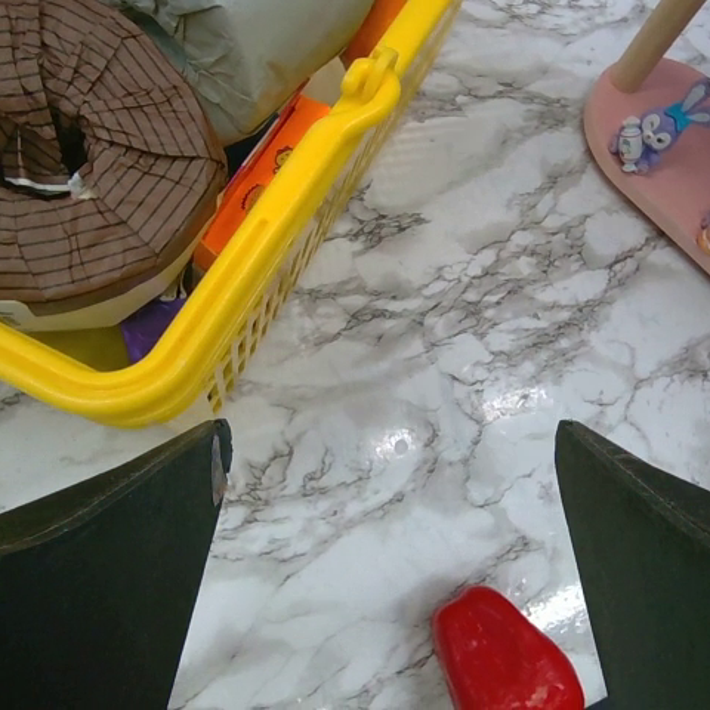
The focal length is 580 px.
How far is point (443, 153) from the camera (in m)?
0.506
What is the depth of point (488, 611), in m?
0.343
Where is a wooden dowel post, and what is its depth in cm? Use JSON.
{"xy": [645, 51], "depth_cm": 48.3}
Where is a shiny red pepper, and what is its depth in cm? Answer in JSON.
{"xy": [502, 664], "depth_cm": 32.8}
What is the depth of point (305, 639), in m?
0.362
